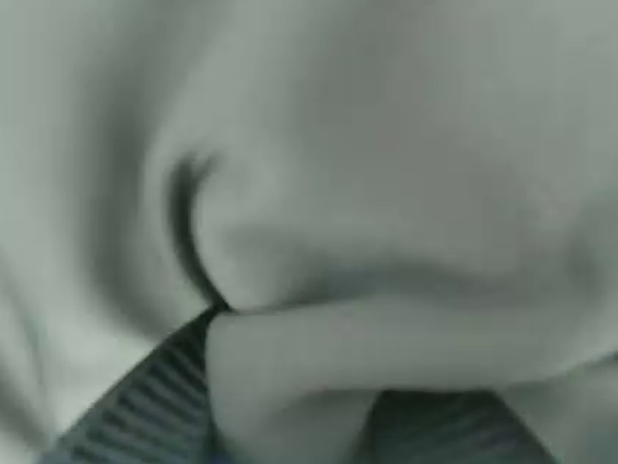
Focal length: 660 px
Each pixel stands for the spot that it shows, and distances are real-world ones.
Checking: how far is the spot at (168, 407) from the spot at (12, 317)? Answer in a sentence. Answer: Going straight from the spot at (168, 407) to the spot at (12, 317) covers 8.8 cm.
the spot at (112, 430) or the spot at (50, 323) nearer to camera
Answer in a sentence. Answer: The spot at (112, 430) and the spot at (50, 323) differ in depth, and the closer of them is the spot at (112, 430).
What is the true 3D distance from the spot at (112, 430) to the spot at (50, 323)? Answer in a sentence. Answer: The vector from the spot at (112, 430) to the spot at (50, 323) has a length of 8.2 cm.
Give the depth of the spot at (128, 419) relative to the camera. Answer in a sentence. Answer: Measured from the camera, the spot at (128, 419) is 10.6 cm away.
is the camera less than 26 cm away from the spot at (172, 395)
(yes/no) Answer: Yes
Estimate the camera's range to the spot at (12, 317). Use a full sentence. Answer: The distance between the camera and the spot at (12, 317) comes out to 17.9 cm.
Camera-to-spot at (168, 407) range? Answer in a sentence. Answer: The range from the camera to the spot at (168, 407) is 11.0 cm.
